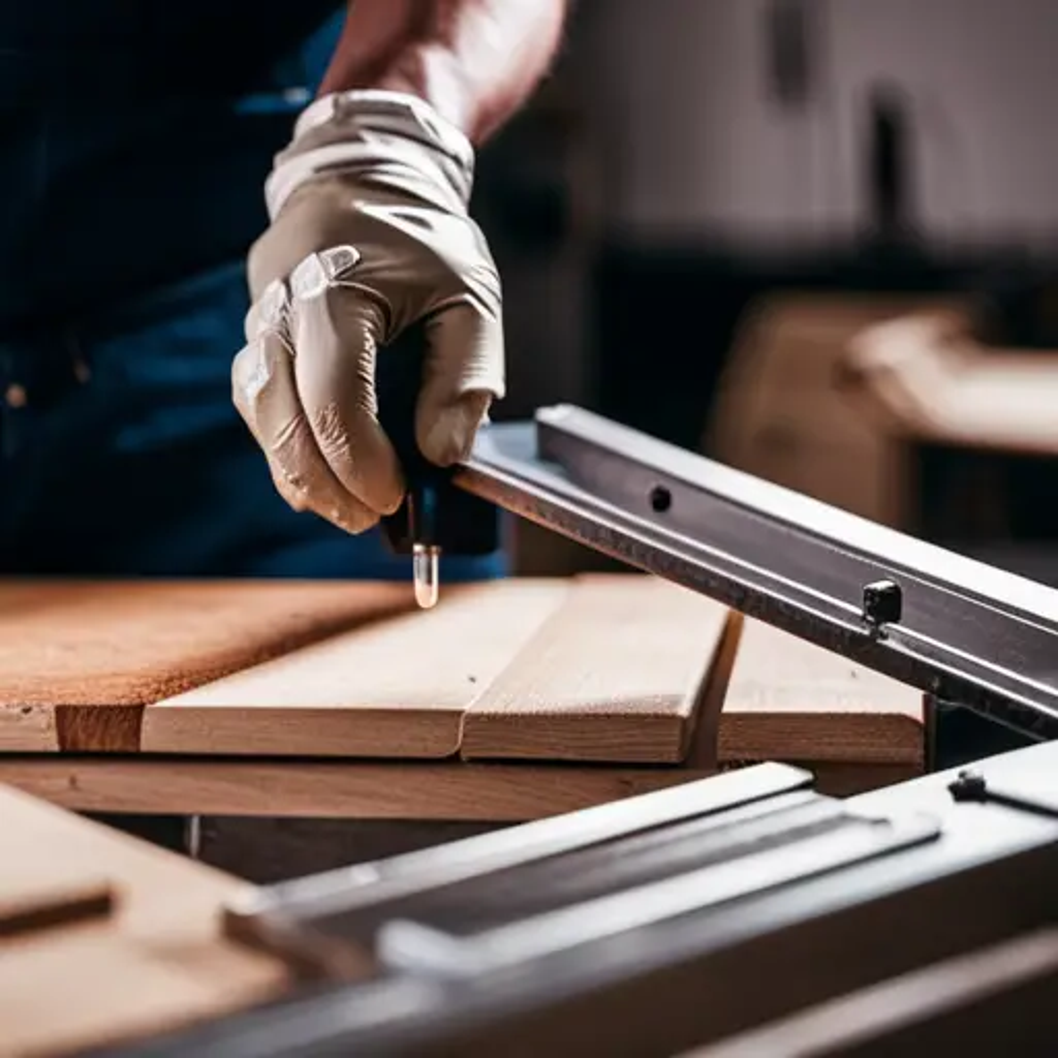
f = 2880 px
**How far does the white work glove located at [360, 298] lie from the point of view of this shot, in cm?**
About 121.0 centimeters from the camera.

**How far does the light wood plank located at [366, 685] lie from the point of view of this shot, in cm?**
About 109.6 centimeters from the camera.

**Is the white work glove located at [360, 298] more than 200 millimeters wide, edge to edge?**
No

